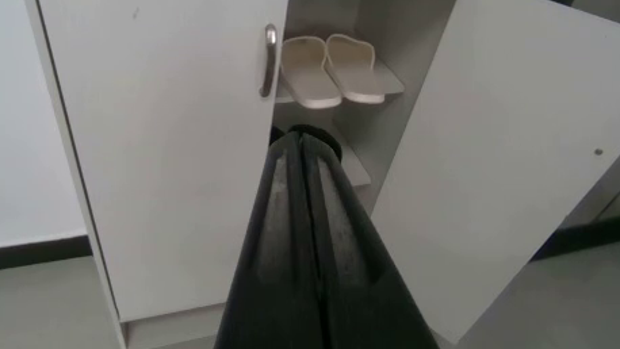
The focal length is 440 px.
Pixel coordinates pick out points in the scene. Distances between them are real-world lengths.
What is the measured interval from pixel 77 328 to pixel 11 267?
0.689 feet

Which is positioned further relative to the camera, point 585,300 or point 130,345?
point 585,300

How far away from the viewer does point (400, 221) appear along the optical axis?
0.739 m

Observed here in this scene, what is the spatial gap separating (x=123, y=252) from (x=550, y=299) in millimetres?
989

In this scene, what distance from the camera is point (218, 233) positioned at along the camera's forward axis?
640mm

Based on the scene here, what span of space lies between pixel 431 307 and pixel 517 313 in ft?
1.276

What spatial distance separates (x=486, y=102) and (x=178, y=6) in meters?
0.377

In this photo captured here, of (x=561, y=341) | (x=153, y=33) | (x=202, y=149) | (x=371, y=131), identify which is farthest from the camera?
(x=561, y=341)

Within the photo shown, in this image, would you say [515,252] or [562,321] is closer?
[515,252]

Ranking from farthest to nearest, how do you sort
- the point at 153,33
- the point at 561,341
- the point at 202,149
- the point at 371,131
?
the point at 561,341 → the point at 371,131 → the point at 202,149 → the point at 153,33

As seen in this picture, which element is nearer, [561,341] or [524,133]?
[524,133]

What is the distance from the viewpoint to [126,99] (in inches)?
16.96

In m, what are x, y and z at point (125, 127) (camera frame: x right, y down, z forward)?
(-0.196, -0.050, 0.453)

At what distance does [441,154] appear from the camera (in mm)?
632

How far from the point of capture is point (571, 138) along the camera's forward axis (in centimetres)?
52.4

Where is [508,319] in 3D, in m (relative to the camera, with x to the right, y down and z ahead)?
(0.441, 0.326, 1.049)

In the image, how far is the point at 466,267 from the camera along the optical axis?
0.706m

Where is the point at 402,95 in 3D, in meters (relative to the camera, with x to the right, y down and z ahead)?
(0.134, -0.117, 0.665)

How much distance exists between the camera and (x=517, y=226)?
2.034 feet

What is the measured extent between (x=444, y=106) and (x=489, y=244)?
0.214m

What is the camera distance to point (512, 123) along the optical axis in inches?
21.72

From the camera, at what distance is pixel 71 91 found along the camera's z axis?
1.310 feet

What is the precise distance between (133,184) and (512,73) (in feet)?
1.492
